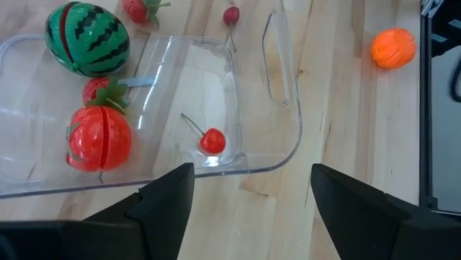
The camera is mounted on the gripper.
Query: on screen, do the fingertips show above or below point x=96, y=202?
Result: above
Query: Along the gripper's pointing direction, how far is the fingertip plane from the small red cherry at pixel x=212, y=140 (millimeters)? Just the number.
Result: 111
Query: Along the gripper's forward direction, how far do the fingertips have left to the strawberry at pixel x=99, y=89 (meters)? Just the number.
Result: 0.100
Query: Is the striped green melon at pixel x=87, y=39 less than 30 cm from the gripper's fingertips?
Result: yes
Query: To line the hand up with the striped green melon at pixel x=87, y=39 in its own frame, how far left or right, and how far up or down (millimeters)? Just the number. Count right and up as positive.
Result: -124, 62
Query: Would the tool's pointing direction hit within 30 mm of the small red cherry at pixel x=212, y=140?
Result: no
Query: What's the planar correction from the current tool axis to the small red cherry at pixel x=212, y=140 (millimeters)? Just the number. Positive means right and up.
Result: -30, -28
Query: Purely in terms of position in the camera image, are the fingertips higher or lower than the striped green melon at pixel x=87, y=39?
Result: lower
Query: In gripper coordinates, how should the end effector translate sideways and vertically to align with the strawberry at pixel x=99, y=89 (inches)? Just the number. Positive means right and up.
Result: -4.9, 0.9
